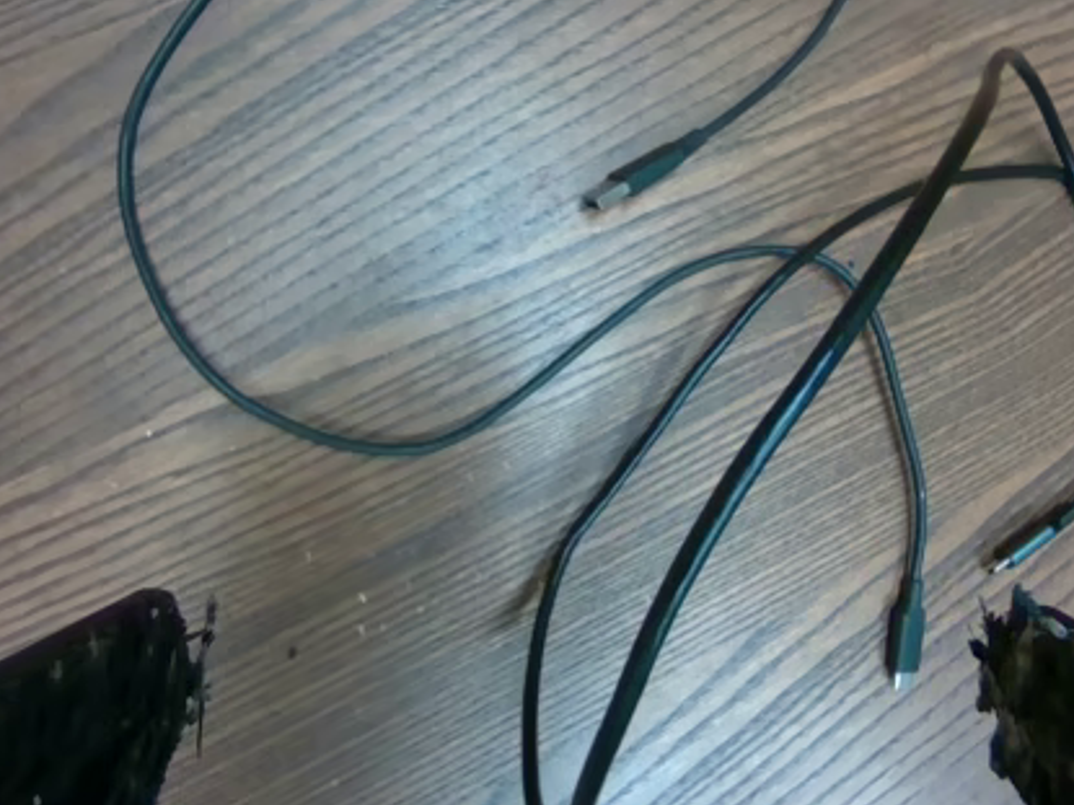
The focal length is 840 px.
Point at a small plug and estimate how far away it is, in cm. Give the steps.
Location: (907, 622)
Endpoints: (898, 690), (912, 582)
Size in the image = sqrt((912 - 898)**2 + (690 - 582)**2) = 109 px
Actual size ~ 4.1 cm
Depth = focal length * actual size / size in the image = 840 * 4.1 / 109 = 31.6 cm
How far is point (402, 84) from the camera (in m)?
0.29
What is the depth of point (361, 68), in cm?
28.5
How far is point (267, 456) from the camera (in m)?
0.28
